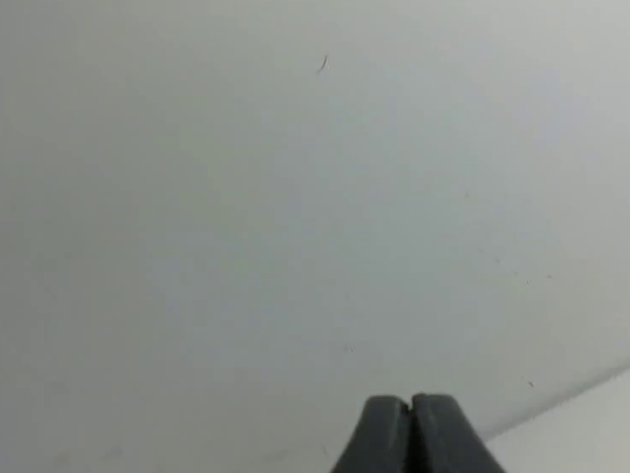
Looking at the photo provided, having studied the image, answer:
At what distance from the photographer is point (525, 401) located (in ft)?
2.726

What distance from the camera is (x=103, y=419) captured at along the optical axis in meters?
0.876

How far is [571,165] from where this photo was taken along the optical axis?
731 millimetres

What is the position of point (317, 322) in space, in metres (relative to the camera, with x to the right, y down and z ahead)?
(0.003, 0.094, 0.841)

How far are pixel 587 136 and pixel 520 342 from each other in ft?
0.760

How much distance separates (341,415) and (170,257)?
0.853 feet

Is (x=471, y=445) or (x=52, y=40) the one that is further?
(x=52, y=40)

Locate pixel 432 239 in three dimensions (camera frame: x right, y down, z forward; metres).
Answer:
(0.122, 0.003, 0.788)

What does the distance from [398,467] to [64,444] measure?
2.871ft

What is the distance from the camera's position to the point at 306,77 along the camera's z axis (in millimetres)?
757

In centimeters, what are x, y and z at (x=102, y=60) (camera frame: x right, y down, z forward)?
(-20.1, -16.7, 76.1)

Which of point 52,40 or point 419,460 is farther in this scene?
point 52,40

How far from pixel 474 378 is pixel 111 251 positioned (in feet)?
1.351

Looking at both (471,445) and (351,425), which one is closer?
(471,445)

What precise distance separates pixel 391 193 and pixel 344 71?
0.129m

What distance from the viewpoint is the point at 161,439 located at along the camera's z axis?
0.881m

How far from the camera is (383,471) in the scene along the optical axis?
0.294ft

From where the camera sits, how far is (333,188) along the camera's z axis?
0.791 metres

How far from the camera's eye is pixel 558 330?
794 millimetres

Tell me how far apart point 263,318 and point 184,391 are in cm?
12.1

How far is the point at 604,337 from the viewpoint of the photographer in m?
0.784
